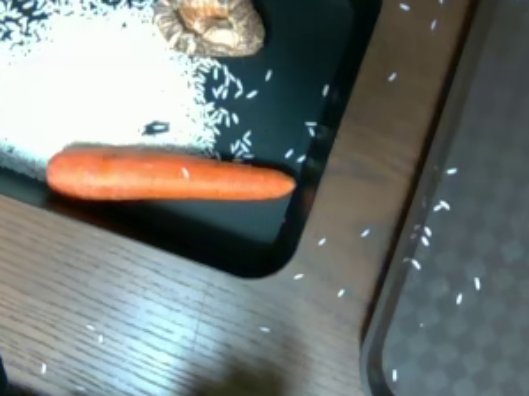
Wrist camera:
(1) Give me the longest visible dimension of the carrot. [centimetres]
Solution: 14 centimetres
(2) Determine whether the carrot is narrower than 5 centimetres.
Solution: yes
(3) How far away from the viewer does the carrot sit? [centimetres]
Solution: 32 centimetres
